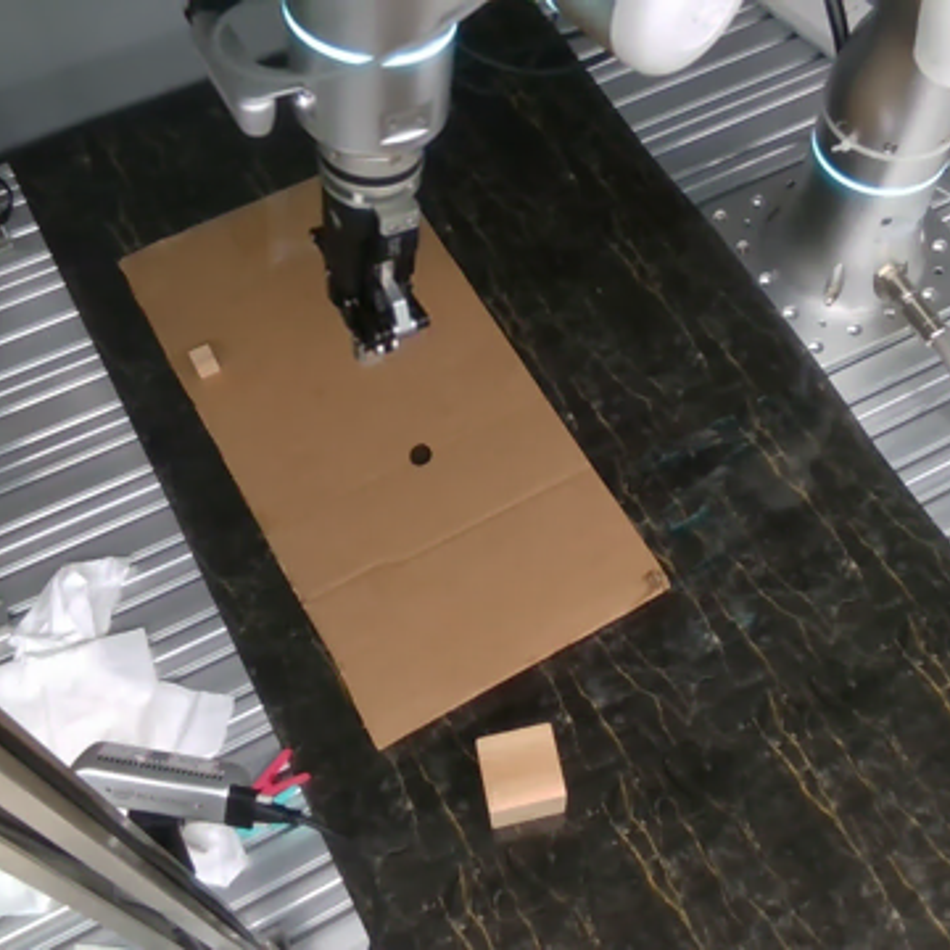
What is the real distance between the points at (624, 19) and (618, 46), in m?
0.02
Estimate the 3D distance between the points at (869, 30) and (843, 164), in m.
0.13
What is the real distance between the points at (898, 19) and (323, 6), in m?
0.48
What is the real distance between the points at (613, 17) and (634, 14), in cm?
1.4
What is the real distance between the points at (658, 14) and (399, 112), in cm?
16.8
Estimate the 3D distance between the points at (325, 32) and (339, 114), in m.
0.06
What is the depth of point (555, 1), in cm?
68.9
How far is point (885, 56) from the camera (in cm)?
96.3
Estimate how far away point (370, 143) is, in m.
0.73
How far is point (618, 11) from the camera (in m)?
0.65
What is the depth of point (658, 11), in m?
0.64
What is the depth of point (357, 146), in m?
0.74
